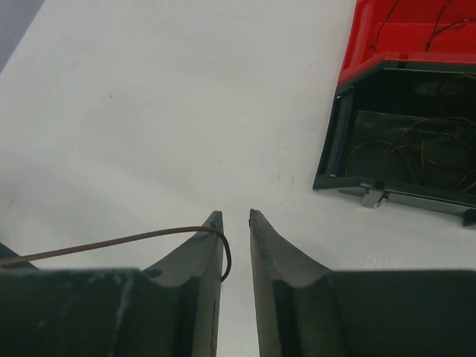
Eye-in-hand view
The gap from the gripper tips to the red plastic bin at (397, 39) is around 32.3 centimetres.
The black plastic bin at (390, 98) sits 23.5 centimetres from the gripper's fingertips.
